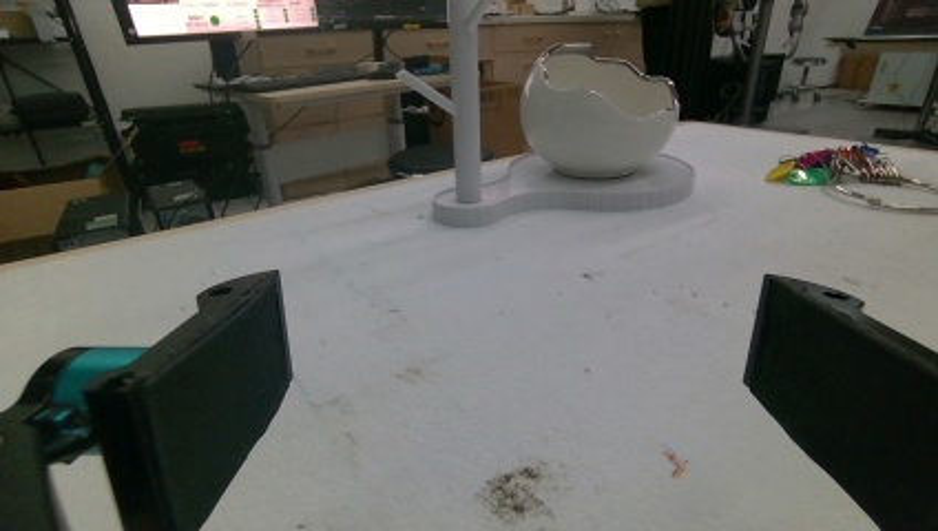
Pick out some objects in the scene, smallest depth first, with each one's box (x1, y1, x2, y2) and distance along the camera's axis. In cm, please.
- black office chair: [743, 277, 938, 531], 8.2 cm
- white ceramic bowl: [522, 44, 679, 179], 37.4 cm
- white stand: [398, 0, 695, 228], 41.2 cm
- black office chair: [387, 144, 496, 179], 136.9 cm
- black keyboard: [228, 71, 367, 93], 149.5 cm
- cardboard box: [0, 159, 124, 243], 195.5 cm
- wooden cabinet: [385, 27, 493, 60], 215.9 cm
- wooden cabinet: [246, 31, 372, 73], 216.4 cm
- cardboard box: [431, 80, 529, 157], 234.1 cm
- wooden cabinet: [491, 20, 644, 84], 281.4 cm
- cardboard box: [836, 51, 878, 91], 383.9 cm

